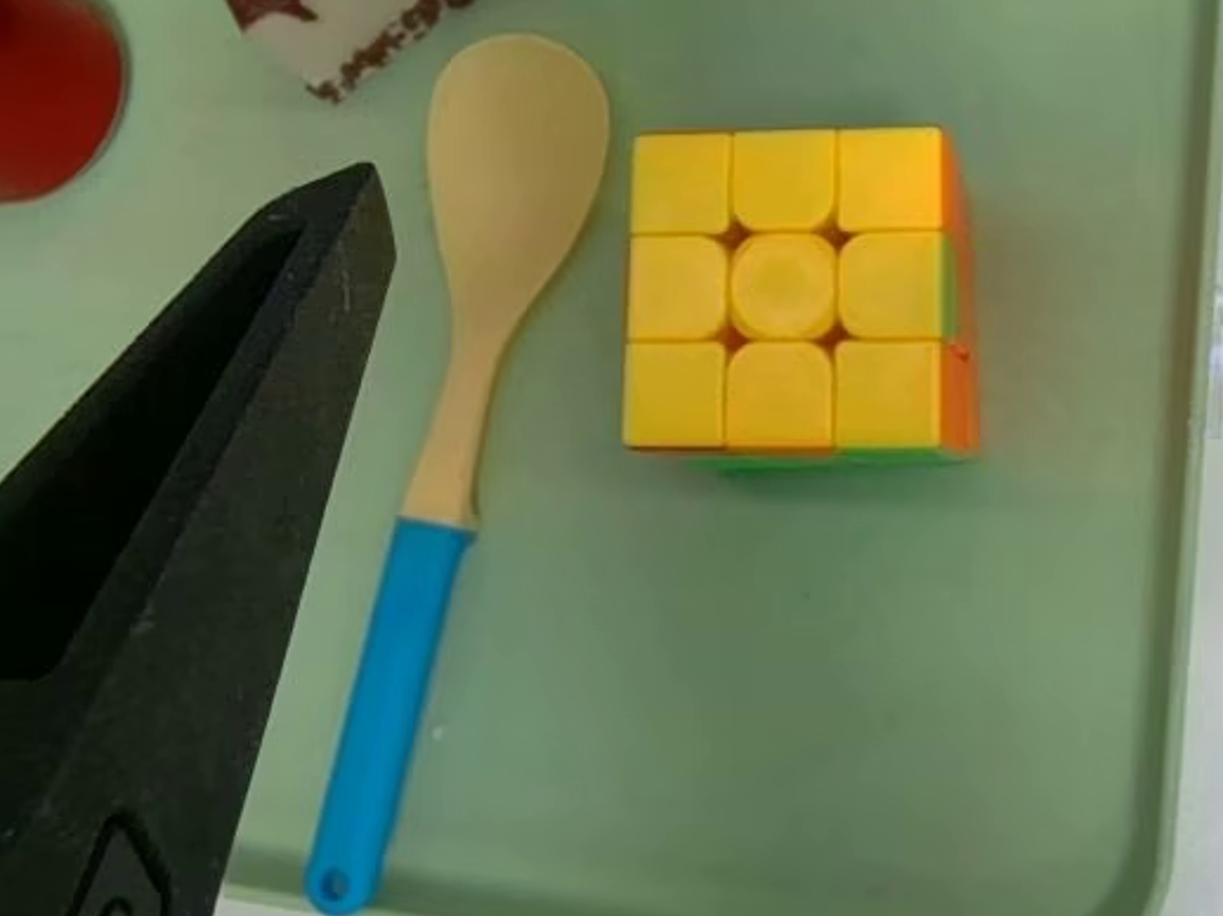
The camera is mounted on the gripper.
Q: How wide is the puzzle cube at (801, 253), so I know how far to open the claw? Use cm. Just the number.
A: 5.9
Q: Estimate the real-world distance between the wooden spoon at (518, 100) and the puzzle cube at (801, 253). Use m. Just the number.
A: 0.095
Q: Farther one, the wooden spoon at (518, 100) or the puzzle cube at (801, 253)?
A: wooden spoon
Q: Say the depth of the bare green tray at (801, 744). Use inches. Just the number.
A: 11.9
